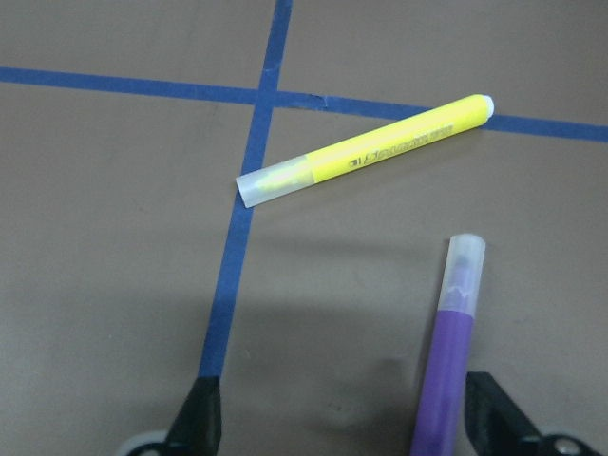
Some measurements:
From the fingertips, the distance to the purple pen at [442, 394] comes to 45 mm.
